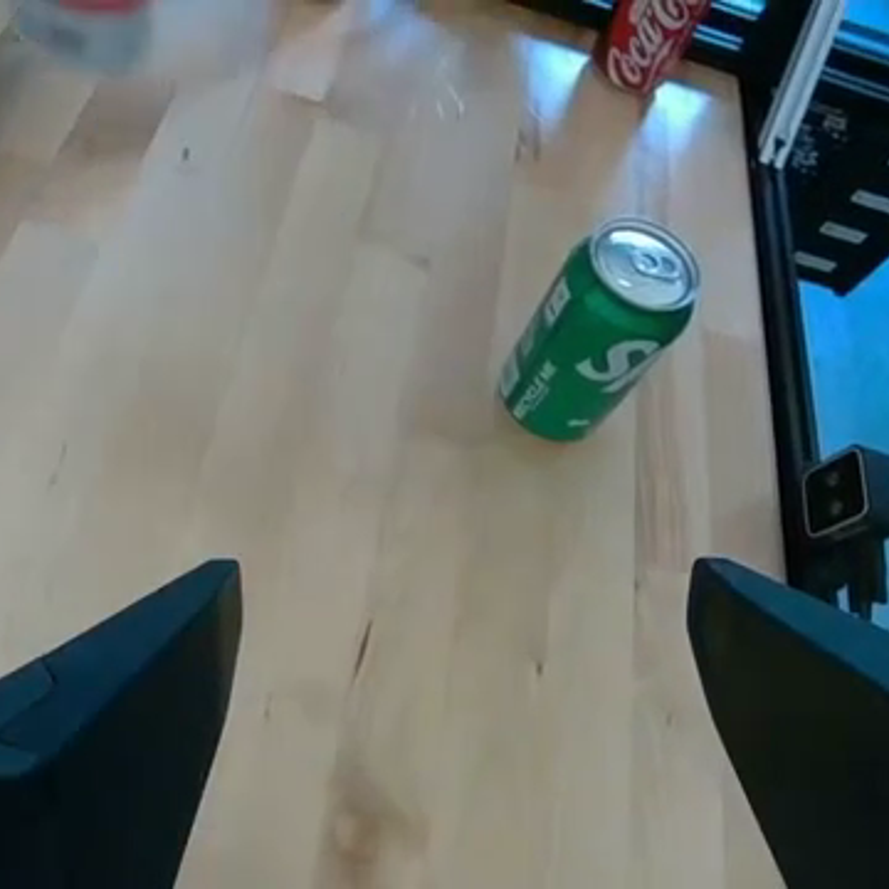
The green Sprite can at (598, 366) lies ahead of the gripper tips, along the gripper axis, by 11.1 in.
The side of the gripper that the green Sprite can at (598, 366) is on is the right.
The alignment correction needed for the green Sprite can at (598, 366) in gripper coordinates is 3.7 in right and 1.5 in down.
